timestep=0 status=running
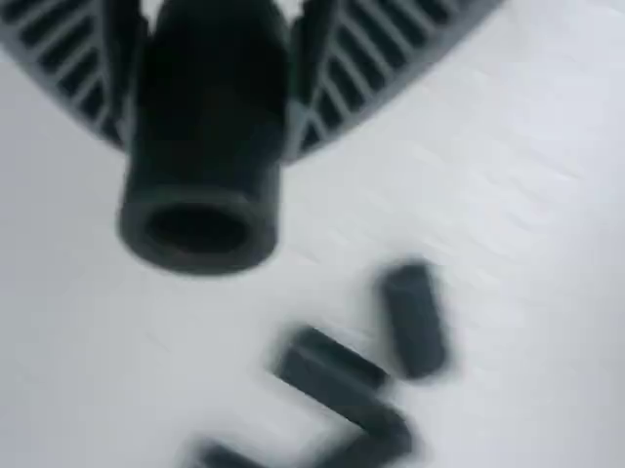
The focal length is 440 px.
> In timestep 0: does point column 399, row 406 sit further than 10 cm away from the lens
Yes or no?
yes
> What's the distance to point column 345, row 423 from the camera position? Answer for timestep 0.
Somewhere near 22.0 cm.
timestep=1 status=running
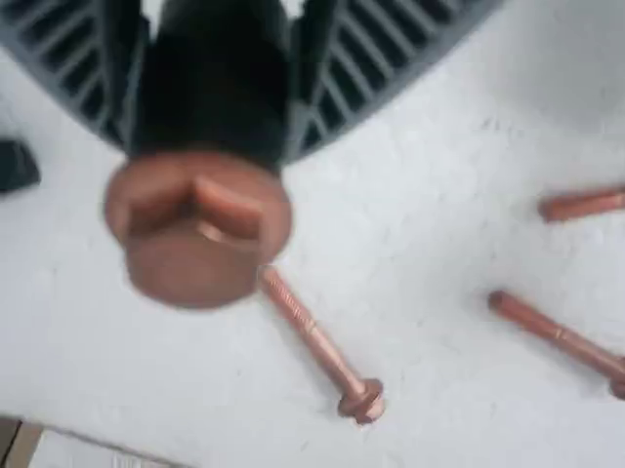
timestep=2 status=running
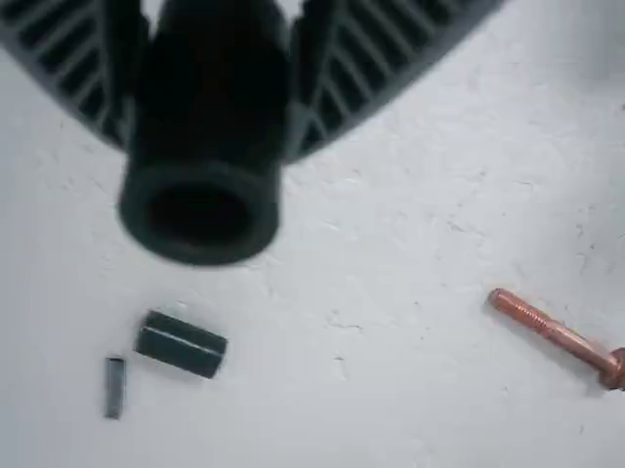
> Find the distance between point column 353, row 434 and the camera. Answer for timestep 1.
Approximately 26.7 cm.
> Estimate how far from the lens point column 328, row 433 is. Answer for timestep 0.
The camera is 21.9 cm from point column 328, row 433.
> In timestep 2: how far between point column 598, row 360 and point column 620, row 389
Just about 2.3 cm.
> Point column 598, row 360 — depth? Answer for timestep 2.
Roughly 27.6 cm.
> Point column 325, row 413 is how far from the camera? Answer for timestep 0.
Around 22.3 cm.
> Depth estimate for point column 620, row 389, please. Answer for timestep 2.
About 27.5 cm.
